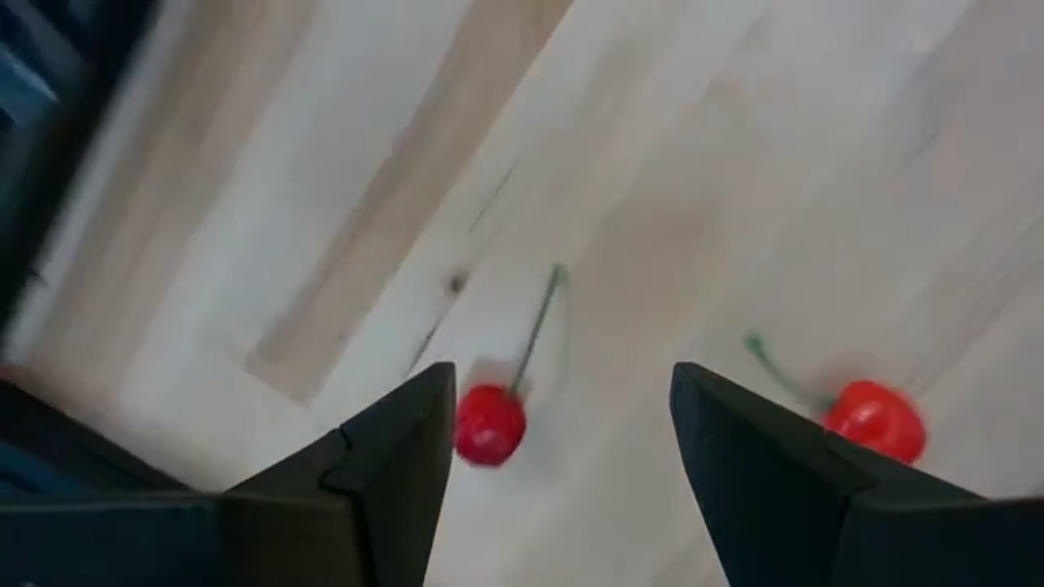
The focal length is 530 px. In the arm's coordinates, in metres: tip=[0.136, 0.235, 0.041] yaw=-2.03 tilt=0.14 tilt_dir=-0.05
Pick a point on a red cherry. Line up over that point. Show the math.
Red cherry: at (491, 413)
Spot straight below the gripper: (570, 323)
Offset right in the picture ≈ -0.023 m
Offset up in the picture ≈ -0.024 m
Picture right, in the arm's axes = (cos(yaw), sin(yaw)) = (cos(-2.03), sin(-2.03)) = (-0.443, -0.896)
Picture up, in the arm's axes = (-sin(yaw), cos(yaw)) = (0.896, -0.443)
Move = offset right * picture right + offset up * picture up = -0.023 * (-0.443, -0.896) + (-0.024) * (0.896, -0.443) = (-0.011, 0.031) m
Target = tip + move = (0.136, 0.235) + (-0.011, 0.031) = (0.125, 0.266) m
Length of the move = sqrt((-0.011)^2 + 0.031^2) = 0.033 m
Lined up before the move (within 0.02 m)? 0.033 >= 0.02, so no
